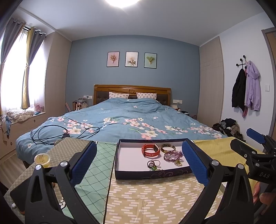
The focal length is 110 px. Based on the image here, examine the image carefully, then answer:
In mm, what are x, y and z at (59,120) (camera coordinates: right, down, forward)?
(-788, 92, 835)

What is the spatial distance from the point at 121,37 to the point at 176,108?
2.284 metres

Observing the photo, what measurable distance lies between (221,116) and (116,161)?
220.7cm

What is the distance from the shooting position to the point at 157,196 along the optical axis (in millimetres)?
174

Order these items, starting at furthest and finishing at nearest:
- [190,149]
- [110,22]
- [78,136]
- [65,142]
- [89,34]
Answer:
[89,34], [110,22], [78,136], [65,142], [190,149]

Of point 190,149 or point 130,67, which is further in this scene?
point 130,67

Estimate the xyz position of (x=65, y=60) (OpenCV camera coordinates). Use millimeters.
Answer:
(-1997, -1381, 2105)

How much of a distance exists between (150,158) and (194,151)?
0.275m

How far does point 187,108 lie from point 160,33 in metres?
2.023

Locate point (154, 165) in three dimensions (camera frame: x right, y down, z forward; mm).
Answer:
(45, 161, 281)

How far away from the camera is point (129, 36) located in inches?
87.21

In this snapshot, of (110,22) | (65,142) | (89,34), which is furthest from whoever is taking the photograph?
(89,34)

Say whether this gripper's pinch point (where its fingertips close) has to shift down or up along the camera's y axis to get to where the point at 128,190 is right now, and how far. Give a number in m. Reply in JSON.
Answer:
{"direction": "down", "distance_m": 0.147}

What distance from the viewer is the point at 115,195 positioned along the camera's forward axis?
171 mm

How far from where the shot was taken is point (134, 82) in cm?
242.4

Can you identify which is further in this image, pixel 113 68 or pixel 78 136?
pixel 113 68

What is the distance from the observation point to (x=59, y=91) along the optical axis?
212.8 centimetres

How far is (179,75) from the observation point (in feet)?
7.948

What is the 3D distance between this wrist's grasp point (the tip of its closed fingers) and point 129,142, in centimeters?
29.1

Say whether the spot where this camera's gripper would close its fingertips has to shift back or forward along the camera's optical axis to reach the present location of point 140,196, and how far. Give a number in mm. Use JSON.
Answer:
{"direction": "forward", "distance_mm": 47}

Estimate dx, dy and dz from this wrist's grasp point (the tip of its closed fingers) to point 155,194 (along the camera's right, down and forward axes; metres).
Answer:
(0.036, 0.153, 0.052)

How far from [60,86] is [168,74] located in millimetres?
2761

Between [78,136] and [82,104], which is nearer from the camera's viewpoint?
[78,136]

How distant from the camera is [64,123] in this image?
0.810 metres

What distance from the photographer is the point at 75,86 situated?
2.388 metres

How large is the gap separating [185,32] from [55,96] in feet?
11.199

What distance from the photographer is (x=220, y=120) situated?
1676 millimetres
